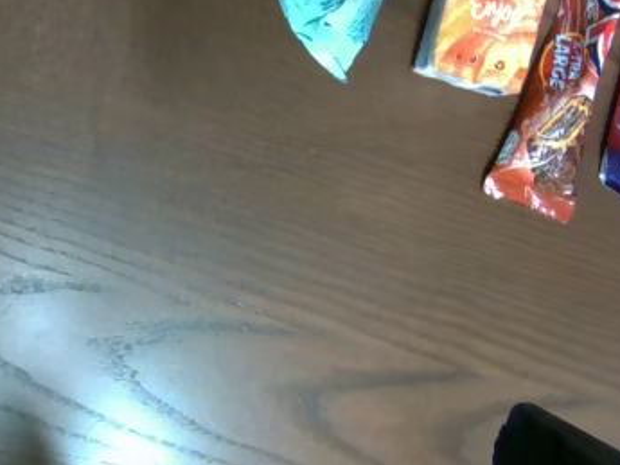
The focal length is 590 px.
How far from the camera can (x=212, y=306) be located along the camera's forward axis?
31.6 centimetres

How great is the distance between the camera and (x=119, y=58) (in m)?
0.280

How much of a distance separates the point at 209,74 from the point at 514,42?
15.1cm

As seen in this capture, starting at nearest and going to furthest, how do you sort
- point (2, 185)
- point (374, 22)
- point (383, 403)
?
point (2, 185)
point (374, 22)
point (383, 403)

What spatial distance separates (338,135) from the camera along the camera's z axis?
1.042ft

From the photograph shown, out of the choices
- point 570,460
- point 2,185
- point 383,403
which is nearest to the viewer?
point 570,460

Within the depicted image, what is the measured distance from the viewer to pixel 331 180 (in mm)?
321

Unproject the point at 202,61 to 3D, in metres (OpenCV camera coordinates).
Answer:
(-0.055, -0.087, 0.291)

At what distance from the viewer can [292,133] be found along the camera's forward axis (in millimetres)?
310

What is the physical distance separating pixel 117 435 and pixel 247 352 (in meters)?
0.086

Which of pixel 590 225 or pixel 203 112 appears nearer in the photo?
pixel 203 112

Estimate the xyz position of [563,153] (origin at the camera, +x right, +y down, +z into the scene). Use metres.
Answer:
(0.131, -0.042, 0.330)

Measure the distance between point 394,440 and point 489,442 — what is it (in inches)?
2.43

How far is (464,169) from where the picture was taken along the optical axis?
34.1cm

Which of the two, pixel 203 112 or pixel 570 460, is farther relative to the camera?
pixel 203 112

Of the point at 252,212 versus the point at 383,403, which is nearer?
the point at 252,212

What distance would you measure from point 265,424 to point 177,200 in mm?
140

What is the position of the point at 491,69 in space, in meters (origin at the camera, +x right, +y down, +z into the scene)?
(0.088, -0.081, 0.305)

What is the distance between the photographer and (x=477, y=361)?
366mm

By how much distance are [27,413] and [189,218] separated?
139 mm

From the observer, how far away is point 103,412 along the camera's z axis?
0.309 m

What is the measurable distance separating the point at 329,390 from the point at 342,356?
22mm

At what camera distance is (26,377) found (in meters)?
0.294
